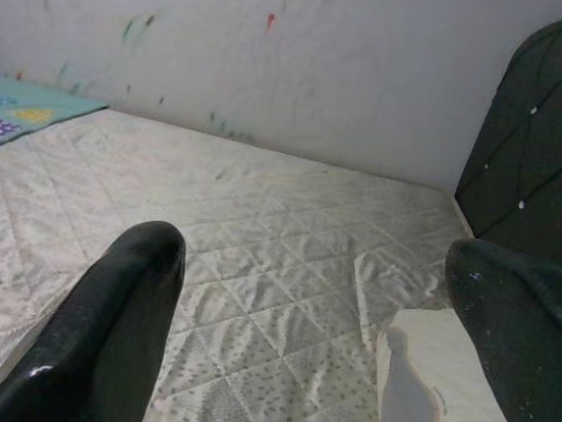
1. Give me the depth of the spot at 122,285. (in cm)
~7.0 cm
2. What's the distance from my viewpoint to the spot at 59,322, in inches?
~2.5 in
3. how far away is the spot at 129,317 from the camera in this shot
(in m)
~0.070 m
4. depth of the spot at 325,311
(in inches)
~28.3 in
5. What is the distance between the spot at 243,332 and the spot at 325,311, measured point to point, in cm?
~15.8 cm
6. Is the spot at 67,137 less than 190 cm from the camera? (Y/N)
Y
